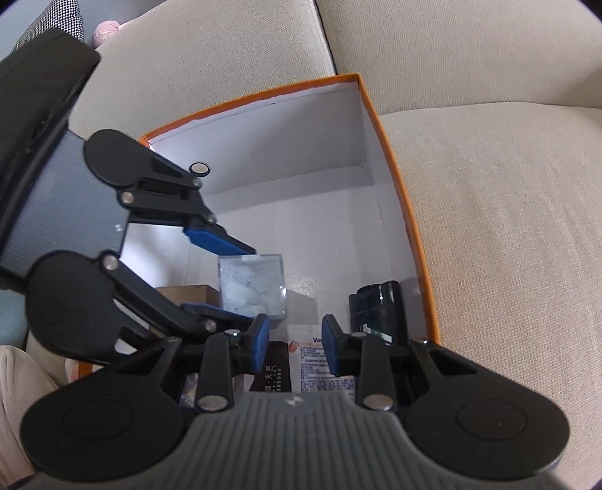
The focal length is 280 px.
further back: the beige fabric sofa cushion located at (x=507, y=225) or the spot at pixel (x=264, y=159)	The spot at pixel (x=264, y=159)
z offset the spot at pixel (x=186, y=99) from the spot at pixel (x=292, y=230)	11.0 centimeters
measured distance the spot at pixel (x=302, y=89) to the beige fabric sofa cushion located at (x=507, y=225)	23.0 centimeters
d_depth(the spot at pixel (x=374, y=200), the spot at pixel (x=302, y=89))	5.7 centimeters
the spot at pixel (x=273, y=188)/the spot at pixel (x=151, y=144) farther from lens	The spot at pixel (x=273, y=188)
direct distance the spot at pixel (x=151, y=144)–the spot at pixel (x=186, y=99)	20.1 centimeters
